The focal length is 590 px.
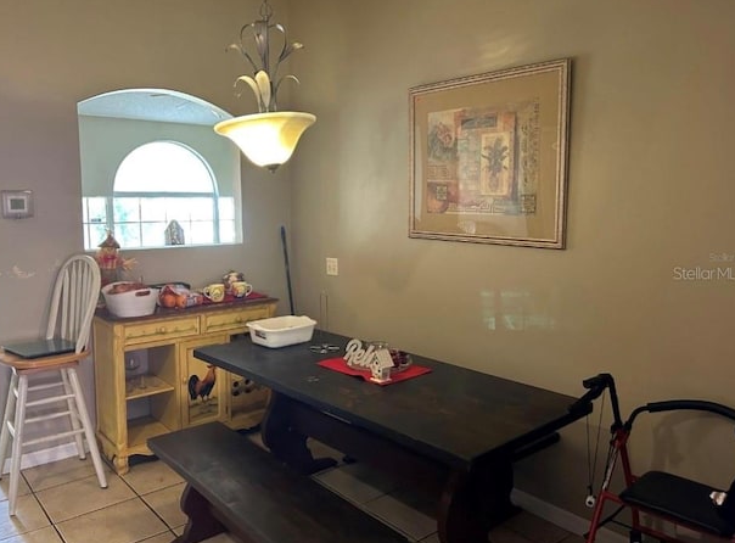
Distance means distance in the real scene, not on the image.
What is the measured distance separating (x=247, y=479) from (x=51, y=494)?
1346 mm

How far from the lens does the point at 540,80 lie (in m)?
2.60

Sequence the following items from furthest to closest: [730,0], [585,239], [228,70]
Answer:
[228,70] → [585,239] → [730,0]

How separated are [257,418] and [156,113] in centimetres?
392

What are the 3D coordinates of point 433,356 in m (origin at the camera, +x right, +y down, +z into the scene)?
(0.36, 0.46, 3.25)

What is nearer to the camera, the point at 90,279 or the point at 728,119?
the point at 728,119

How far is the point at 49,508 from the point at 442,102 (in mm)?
2780

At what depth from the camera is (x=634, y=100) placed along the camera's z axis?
2.34 metres

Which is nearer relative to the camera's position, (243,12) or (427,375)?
(427,375)

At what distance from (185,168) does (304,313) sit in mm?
3900

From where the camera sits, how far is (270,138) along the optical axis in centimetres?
233

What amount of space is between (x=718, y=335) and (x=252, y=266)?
2.82m

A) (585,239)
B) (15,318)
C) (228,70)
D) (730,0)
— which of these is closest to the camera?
(730,0)

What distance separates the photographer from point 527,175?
2697 millimetres

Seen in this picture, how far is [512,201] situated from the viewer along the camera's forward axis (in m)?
2.76

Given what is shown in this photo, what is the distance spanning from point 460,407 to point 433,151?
145 centimetres

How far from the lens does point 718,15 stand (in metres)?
2.11

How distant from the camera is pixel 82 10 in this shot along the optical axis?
10.6 ft

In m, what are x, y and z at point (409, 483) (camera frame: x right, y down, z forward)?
(0.18, 0.90, 2.53)

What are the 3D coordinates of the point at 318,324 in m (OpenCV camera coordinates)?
(-0.34, 0.36, 4.05)

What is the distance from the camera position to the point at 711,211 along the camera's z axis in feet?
7.12

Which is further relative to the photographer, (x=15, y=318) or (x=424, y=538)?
(x=15, y=318)

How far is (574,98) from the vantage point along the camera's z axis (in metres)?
2.51
